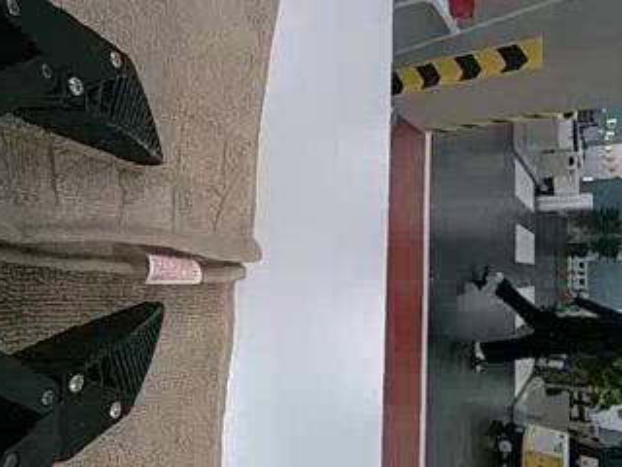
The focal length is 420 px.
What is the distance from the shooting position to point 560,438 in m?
4.50

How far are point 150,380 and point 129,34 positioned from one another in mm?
163

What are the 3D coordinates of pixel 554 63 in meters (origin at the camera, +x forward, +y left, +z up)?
(1.786, -1.049, 0.733)

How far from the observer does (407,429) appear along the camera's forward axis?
267.7 cm

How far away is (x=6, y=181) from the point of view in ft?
0.51

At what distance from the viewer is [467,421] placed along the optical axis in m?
3.78

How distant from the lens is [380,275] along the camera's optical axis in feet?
1.40

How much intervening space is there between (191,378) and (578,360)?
9.25m

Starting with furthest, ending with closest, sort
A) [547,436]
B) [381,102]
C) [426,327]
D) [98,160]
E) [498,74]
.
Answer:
[547,436], [426,327], [498,74], [381,102], [98,160]

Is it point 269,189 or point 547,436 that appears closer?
point 269,189

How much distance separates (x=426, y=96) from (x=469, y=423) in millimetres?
3088

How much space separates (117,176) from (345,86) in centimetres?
23.9

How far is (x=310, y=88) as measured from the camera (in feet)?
1.08

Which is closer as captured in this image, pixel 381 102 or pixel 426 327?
pixel 381 102

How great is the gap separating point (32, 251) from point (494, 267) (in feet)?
16.84

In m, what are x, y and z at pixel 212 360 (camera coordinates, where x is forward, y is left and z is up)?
(0.233, 0.054, -0.070)

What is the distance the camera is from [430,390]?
303.0 centimetres

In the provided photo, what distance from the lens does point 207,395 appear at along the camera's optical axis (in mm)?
229

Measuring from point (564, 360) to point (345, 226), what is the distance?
29.565ft

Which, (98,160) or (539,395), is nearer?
(98,160)

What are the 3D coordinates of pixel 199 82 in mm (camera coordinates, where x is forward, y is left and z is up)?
(230, 61, 82)

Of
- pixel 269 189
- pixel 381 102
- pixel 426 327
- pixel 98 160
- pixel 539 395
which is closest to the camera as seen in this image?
pixel 98 160

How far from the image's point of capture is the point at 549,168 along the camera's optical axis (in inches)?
295.90
